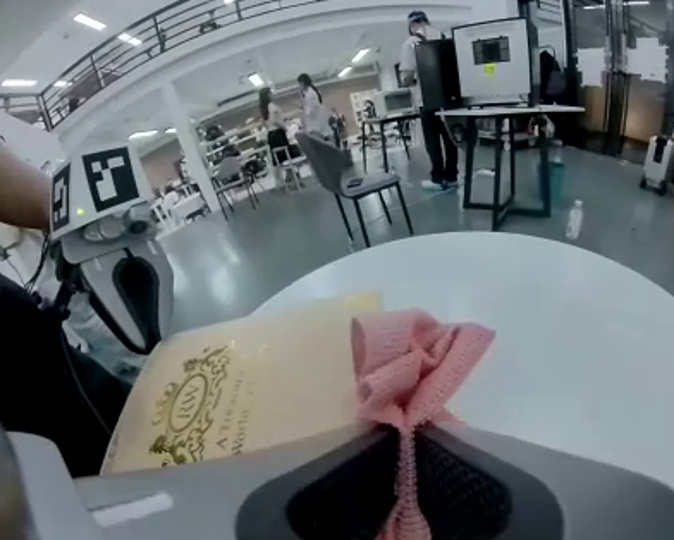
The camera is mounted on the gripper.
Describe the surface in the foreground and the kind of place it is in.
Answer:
It is a rounded white table in a large, bright indoor space with a grey floor.
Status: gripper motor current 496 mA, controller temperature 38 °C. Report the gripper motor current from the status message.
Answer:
496 mA
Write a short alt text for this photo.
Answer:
A gripper holds a gathered piece of pink fabric above a white table, with a cream item with gold print beside it and people in the background.
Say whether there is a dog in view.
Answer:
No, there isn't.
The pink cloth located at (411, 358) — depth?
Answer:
Close to 9.2 centimetres.
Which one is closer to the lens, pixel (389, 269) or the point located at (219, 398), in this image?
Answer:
The point located at (219, 398), I think.
